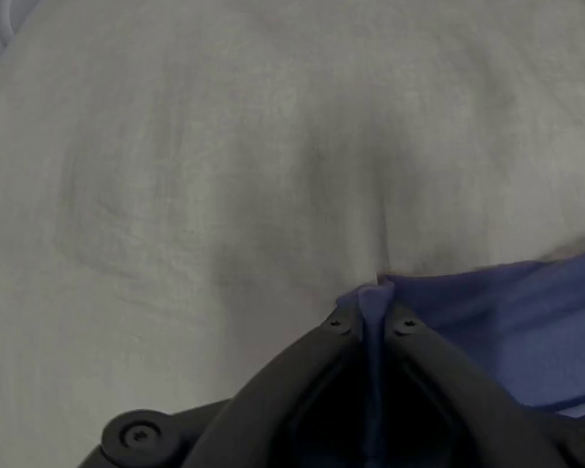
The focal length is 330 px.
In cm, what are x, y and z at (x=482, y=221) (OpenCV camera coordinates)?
(6.3, -0.2, 9.7)

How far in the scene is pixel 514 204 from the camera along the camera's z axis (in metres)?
0.094

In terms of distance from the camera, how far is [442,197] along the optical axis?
0.103m

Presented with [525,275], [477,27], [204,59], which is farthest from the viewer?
[204,59]

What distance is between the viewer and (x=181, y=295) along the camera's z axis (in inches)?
4.93

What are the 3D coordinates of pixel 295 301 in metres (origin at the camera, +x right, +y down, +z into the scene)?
(0.001, 0.023, 0.110)

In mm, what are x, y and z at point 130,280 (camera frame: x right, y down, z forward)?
(-71, 23, 135)

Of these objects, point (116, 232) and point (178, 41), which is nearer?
point (116, 232)

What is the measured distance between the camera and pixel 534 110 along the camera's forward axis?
0.098 metres

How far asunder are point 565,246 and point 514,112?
0.189ft

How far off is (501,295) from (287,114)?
11.0cm

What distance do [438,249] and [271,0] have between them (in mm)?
175

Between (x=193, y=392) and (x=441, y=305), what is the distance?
0.307 ft

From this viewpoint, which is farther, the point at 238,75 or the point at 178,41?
the point at 178,41

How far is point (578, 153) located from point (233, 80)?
0.161 metres

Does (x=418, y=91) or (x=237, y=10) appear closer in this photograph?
(x=418, y=91)

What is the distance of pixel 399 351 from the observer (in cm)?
7.7

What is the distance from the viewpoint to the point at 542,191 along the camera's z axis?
0.091 metres

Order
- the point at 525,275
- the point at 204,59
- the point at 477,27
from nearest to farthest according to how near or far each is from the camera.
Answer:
the point at 525,275 < the point at 477,27 < the point at 204,59

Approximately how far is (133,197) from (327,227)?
0.096 metres

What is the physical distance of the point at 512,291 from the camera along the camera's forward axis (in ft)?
0.302

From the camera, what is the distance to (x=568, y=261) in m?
0.083

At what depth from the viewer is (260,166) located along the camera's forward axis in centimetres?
13.0
